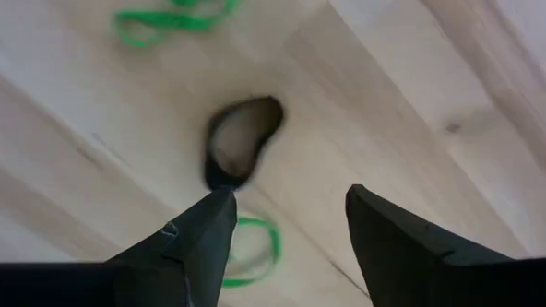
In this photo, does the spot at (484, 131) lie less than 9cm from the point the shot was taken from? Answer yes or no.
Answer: no
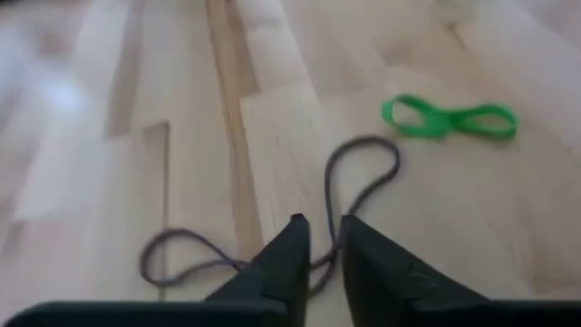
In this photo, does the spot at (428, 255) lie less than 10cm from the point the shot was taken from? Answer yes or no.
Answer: no
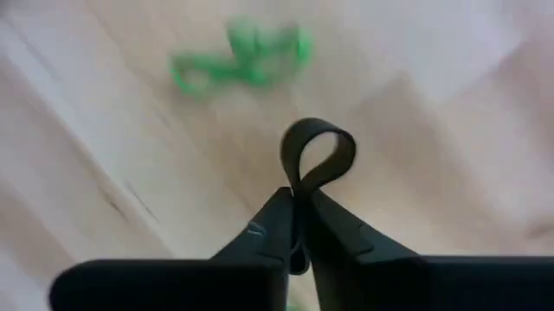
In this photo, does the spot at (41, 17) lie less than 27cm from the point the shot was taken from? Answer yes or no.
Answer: yes
